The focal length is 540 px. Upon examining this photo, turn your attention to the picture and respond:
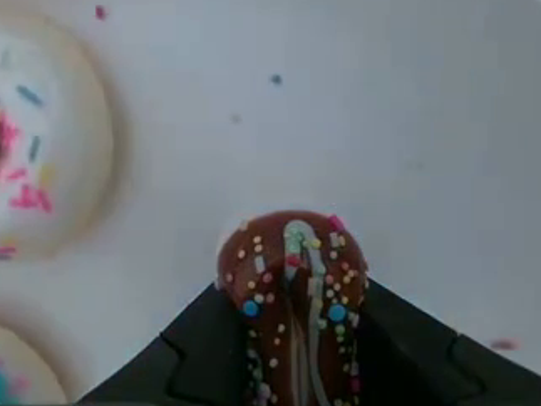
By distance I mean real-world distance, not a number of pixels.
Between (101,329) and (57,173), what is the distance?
0.142 ft

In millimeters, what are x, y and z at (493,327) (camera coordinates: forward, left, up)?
(126, -50, -28)

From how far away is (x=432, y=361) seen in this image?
2.68 inches

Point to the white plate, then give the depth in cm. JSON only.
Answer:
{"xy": [531, 133], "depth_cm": 11.5}

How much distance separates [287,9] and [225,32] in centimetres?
1.4

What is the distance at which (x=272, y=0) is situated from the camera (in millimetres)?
112

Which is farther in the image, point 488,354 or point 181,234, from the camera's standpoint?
point 181,234

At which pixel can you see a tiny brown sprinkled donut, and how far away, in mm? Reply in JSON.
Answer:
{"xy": [295, 275], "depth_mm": 83}

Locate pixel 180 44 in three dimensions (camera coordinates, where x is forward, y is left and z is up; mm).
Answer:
(115, 20, 34)

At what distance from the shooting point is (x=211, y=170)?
0.400 ft

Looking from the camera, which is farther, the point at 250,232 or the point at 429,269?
the point at 429,269

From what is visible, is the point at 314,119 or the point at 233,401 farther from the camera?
the point at 314,119

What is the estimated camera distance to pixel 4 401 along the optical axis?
0.359 ft

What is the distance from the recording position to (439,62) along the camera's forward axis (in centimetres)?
11.5

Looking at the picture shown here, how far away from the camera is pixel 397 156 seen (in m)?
0.121

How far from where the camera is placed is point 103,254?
127mm

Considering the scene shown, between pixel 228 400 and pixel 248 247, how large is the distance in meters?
0.024

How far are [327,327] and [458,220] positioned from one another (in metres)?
0.054

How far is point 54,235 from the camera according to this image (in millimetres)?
111
